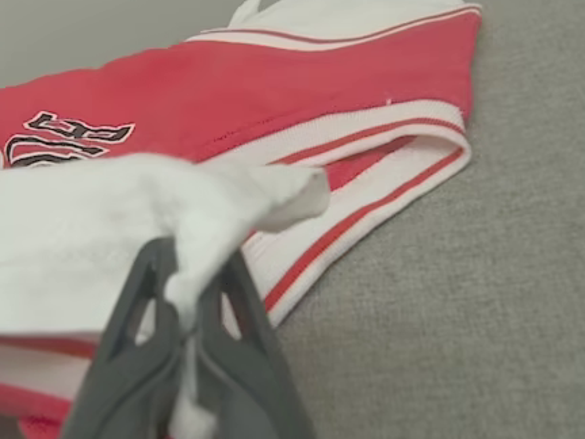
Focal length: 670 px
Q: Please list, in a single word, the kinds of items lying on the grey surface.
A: Clothing
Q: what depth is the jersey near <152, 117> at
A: roughly 10.7 inches
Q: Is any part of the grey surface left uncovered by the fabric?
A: Yes, on the right side.
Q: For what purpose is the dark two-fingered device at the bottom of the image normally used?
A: It is normally used to grasp and hold objects.
